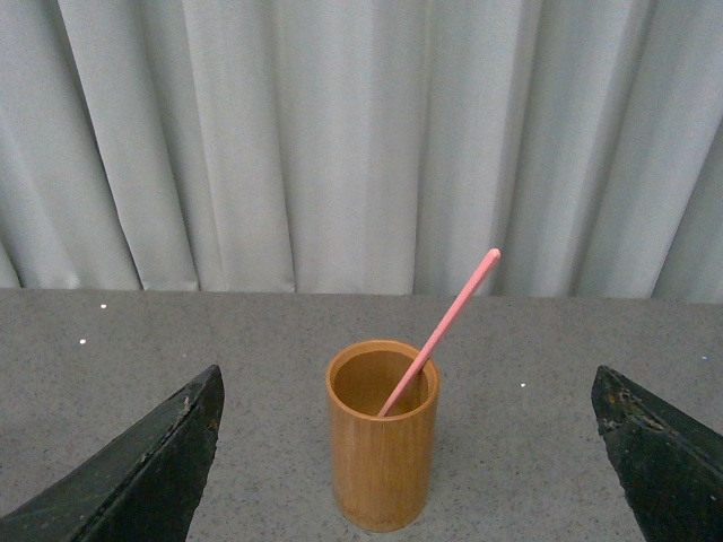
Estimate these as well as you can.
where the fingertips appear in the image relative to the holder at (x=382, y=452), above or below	above
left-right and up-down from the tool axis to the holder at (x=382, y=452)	right: 1 cm; down: 18 cm
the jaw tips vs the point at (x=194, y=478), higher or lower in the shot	higher
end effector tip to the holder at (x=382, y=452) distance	22 cm
